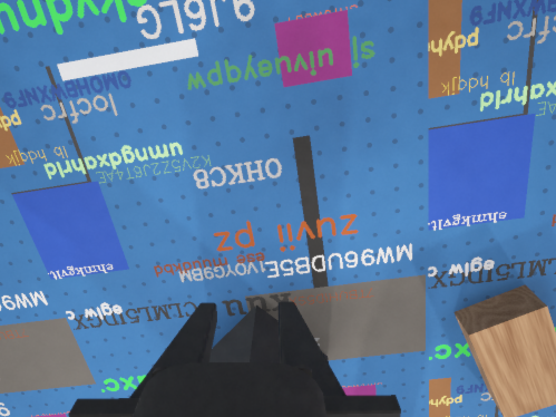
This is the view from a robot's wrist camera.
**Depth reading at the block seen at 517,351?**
The block seen at 517,351 sits about 22.6 cm away.

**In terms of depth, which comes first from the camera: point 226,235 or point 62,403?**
point 226,235

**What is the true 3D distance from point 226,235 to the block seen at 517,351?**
That's roughly 18.2 cm.

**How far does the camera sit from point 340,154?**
Estimated at 20.8 cm.

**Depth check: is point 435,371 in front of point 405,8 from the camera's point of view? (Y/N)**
N

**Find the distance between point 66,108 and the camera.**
Depth: 20.2 cm.

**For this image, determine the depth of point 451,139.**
Estimated at 20.5 cm.

